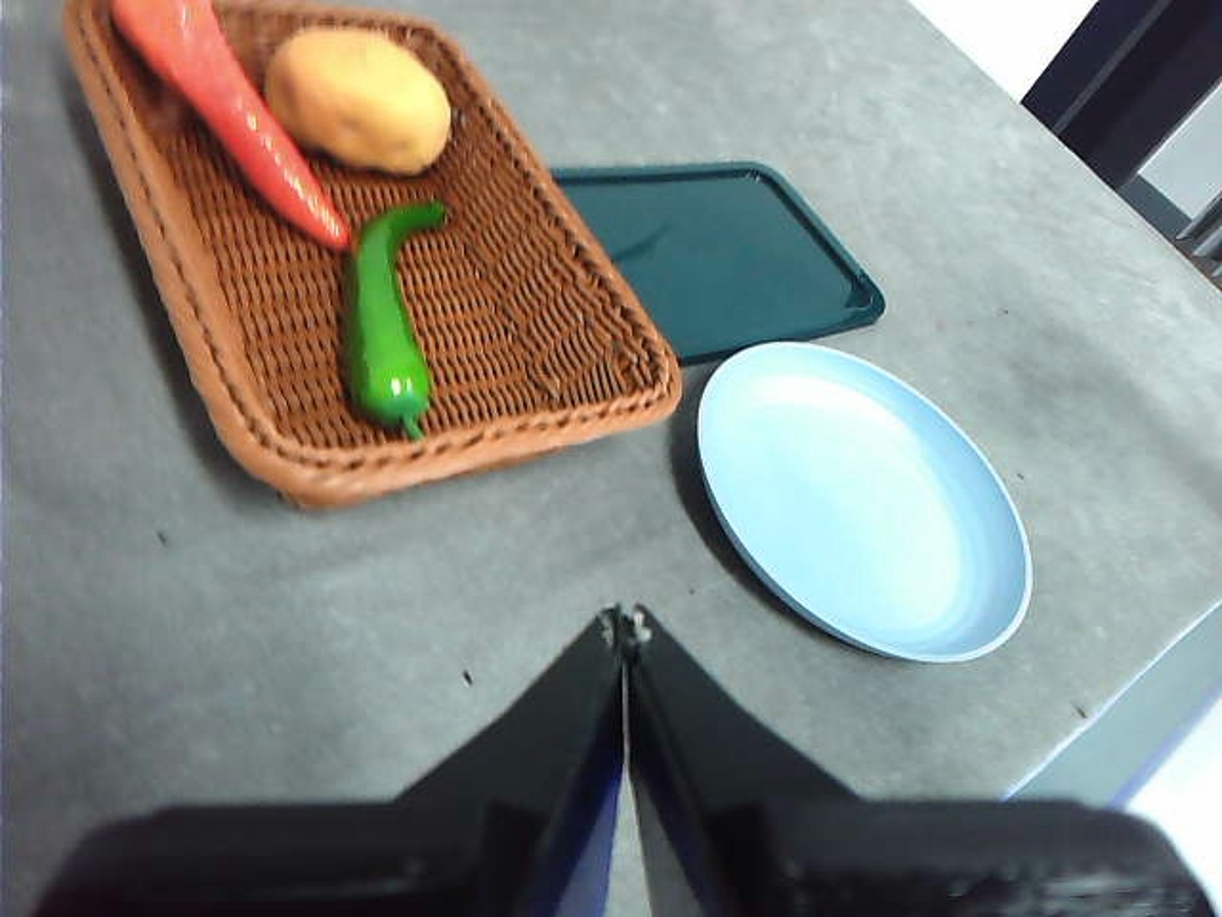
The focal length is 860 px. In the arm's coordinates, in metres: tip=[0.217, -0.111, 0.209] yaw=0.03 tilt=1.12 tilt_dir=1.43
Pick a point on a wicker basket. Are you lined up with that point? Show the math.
Wicker basket: at (573, 411)
Going straight down, the gripper lands: below the picture
Offset right in the picture: about 0.024 m
Offset up in the picture: about 0.180 m
Picture right, in the arm's axes = (cos(yaw), sin(yaw)) = (cos(0.03), sin(0.03)) = (1.000, 0.030)
Picture up, in the arm's axes = (-sin(yaw), cos(yaw)) = (-0.030, 1.000)
Move = offset right * picture right + offset up * picture up = 0.024 * (1.000, 0.030) + 0.180 * (-0.030, 1.000) = (0.019, 0.181) m
Goal = tip + move = (0.217, -0.111) + (0.019, 0.181) = (0.236, 0.070) m
Length of the move = sqrt(0.019^2 + 0.181^2) = 0.182 m
Lined up (within 0.02 m)? 0.182 >= 0.02, so no
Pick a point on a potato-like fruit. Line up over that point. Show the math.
Potato-like fruit: at (358, 100)
Going straight down, the gripper lands: below the picture
Offset right in the picture: about -0.095 m
Offset up in the picture: about 0.345 m
Picture right, in the arm's axes = (cos(yaw), sin(yaw)) = (cos(0.03), sin(0.03)) = (1.000, 0.030)
Picture up, in the arm's axes = (-sin(yaw), cos(yaw)) = (-0.030, 1.000)
Move = offset right * picture right + offset up * picture up = -0.095 * (1.000, 0.030) + 0.345 * (-0.030, 1.000) = (-0.105, 0.342) m
Goal = tip + move = (0.217, -0.111) + (-0.105, 0.342) = (0.112, 0.231) m
Length of the move = sqrt((-0.105)^2 + 0.342^2) = 0.358 m
Lined up already (within 0.02 m)? 0.358 >= 0.02, so no
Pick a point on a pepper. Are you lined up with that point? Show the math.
Pepper: at (386, 319)
Going straight down, the gripper lands: below the picture
Offset right in the picture: about -0.056 m
Offset up in the picture: about 0.225 m
Picture right, in the arm's axes = (cos(yaw), sin(yaw)) = (cos(0.03), sin(0.03)) = (1.000, 0.030)
Picture up, in the arm's axes = (-sin(yaw), cos(yaw)) = (-0.030, 1.000)
Move = offset right * picture right + offset up * picture up = -0.056 * (1.000, 0.030) + 0.225 * (-0.030, 1.000) = (-0.063, 0.223) m
Goal = tip + move = (0.217, -0.111) + (-0.063, 0.223) = (0.154, 0.112) m
Length of the move = sqrt((-0.063)^2 + 0.223^2) = 0.232 m
Lined up (within 0.02 m)? 0.232 >= 0.02, so no
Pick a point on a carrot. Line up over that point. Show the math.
Carrot: at (228, 107)
Going straight down, the gripper lands: below the picture
Offset right in the picture: about -0.145 m
Offset up in the picture: about 0.310 m
Picture right, in the arm's axes = (cos(yaw), sin(yaw)) = (cos(0.03), sin(0.03)) = (1.000, 0.030)
Picture up, in the arm's axes = (-sin(yaw), cos(yaw)) = (-0.030, 1.000)
Move = offset right * picture right + offset up * picture up = -0.145 * (1.000, 0.030) + 0.310 * (-0.030, 1.000) = (-0.154, 0.306) m
Goal = tip + move = (0.217, -0.111) + (-0.154, 0.306) = (0.063, 0.195) m
Length of the move = sqrt((-0.154)^2 + 0.306^2) = 0.343 m
Lined up already (within 0.02 m)? 0.343 >= 0.02, so no
